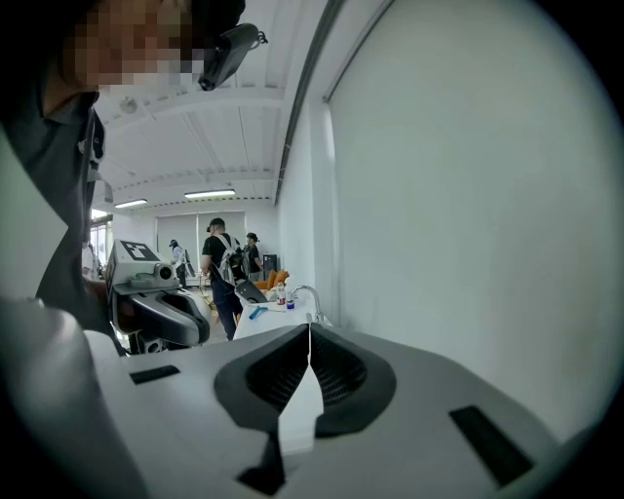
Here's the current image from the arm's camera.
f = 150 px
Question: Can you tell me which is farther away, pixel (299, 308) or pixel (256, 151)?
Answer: Comparing how far pixel (299, 308) and pixel (256, 151) are from the camera, the farther is pixel (256, 151).

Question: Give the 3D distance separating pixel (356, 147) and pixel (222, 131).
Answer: Between pixel (356, 147) and pixel (222, 131), the distance is 1.83 metres.

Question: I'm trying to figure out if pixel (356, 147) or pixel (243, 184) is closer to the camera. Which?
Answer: Between pixel (356, 147) and pixel (243, 184), the one that comes first in depth is pixel (356, 147).

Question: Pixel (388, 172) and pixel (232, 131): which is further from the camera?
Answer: Comparing pixel (232, 131) and pixel (388, 172), the more distant object is pixel (232, 131).

